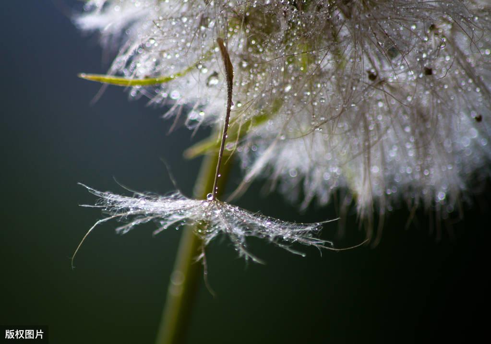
Operator: Before I do anything, I need to know how wide the green stem at pixel 189,263 is.
Robot: around 0.002 m
Operator: Before I do anything, I need to know how wide the dandelion seed at pixel 207,208 is.
Robot: around 0.015 m
Operator: Checking: how far is the dandelion seed at pixel 207,208 from the green stem at pixel 189,263?
Robot: around 0.012 m
